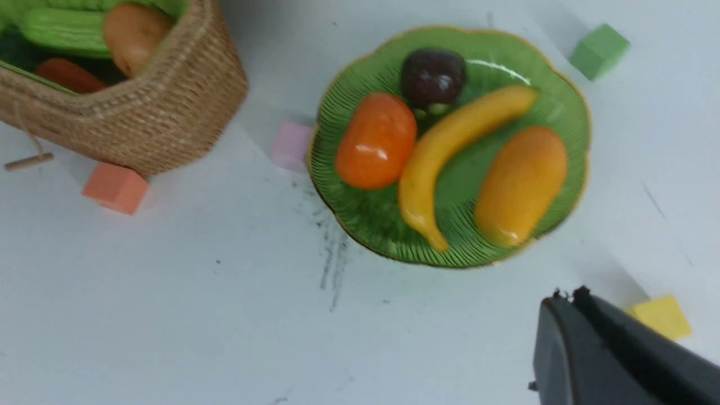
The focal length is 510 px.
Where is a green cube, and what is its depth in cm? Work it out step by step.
Location: (601, 48)
Edges: (584, 38), (614, 65)
Span in the image = √((614 − 584)² + (65 − 38)²) = 40 px
True span ≈ 4.0 cm
Depth = focal length × true span / span in the image = 510 × 4.0 / 40 = 51.0 cm
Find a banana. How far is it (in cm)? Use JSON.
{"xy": [503, 106], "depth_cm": 45.1}
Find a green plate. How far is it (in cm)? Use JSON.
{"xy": [506, 62], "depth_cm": 48.1}
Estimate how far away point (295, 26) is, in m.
0.561
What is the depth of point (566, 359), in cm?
8.6
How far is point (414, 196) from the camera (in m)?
0.419
